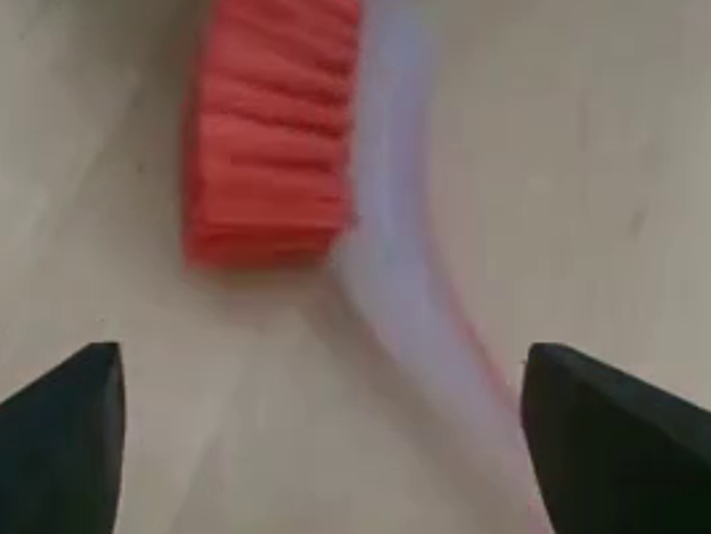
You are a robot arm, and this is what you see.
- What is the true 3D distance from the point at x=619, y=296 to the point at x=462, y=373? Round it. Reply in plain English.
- Estimated: 5 cm.
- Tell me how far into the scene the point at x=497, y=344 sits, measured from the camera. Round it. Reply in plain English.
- Roughly 20 cm from the viewpoint.
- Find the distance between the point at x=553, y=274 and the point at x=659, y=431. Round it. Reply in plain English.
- Close to 13 cm.
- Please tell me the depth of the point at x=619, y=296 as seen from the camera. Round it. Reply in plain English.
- Close to 22 cm.
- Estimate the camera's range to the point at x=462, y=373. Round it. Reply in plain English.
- I'd estimate 20 cm.
